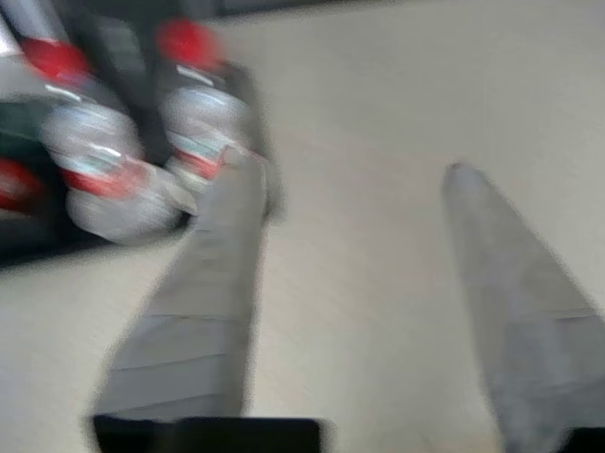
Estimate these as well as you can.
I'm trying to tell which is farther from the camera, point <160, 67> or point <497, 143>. point <497, 143>
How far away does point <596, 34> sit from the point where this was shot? 68.0 centimeters
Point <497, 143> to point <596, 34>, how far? 27.8 centimeters
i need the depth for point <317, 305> 48.0 centimeters
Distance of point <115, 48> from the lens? 42.0 centimeters
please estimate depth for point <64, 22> 39.7 centimeters
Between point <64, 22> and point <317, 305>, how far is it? 33.1 centimeters
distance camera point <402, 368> 44.6 centimeters
